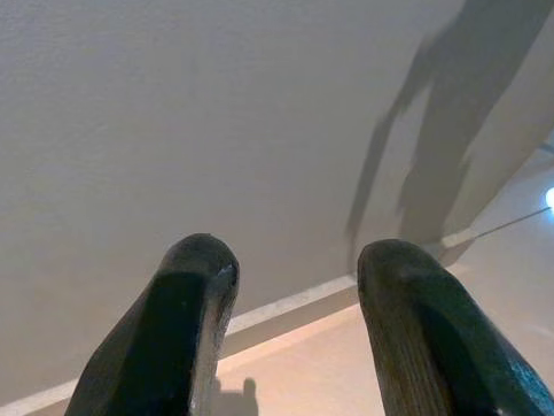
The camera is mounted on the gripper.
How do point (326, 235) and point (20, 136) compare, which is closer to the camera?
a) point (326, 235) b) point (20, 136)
b)
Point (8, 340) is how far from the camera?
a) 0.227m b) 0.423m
b)
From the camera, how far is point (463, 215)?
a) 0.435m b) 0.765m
b)
